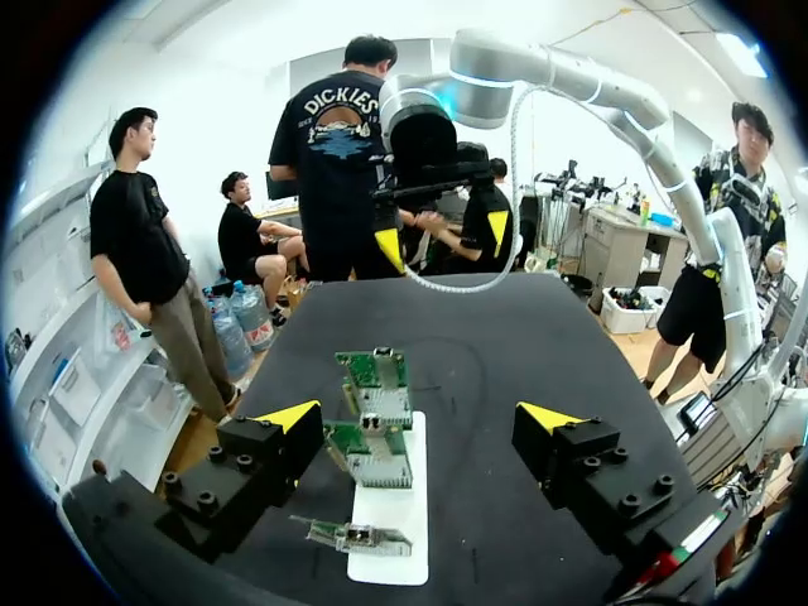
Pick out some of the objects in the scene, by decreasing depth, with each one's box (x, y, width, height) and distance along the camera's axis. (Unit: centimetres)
large plastic water bottle: [231, 280, 42, 72]; 146.0 cm
white storage bin: [601, 288, 57, 47]; 144.4 cm
grey cabinet: [581, 208, 107, 101]; 143.7 cm
large plastic water bottle: [207, 298, 45, 83]; 135.8 cm
green circuit board: [335, 347, 73, 42]; 24.2 cm

